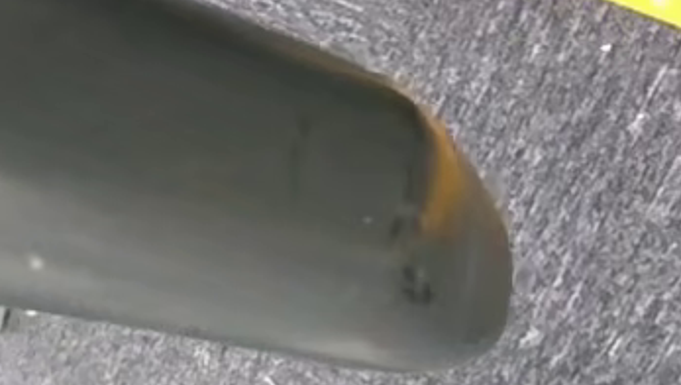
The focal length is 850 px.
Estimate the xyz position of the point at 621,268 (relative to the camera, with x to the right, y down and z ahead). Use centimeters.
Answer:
(19.3, 5.5, 62.5)

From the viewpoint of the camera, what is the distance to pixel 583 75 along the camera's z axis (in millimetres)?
645

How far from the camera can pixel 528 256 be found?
2.188 feet

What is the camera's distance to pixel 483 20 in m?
0.69

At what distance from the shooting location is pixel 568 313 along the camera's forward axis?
2.127ft

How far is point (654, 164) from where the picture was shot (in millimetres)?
613

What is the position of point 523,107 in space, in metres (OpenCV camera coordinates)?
(0.133, -0.062, 0.673)

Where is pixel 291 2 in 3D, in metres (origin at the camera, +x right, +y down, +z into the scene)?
(-0.049, -0.177, 0.819)

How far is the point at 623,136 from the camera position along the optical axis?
62.6 cm

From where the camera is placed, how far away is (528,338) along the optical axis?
2.186 feet

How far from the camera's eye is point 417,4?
73.2cm

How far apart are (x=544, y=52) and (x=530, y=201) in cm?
11.0

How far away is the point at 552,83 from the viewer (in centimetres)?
65.9
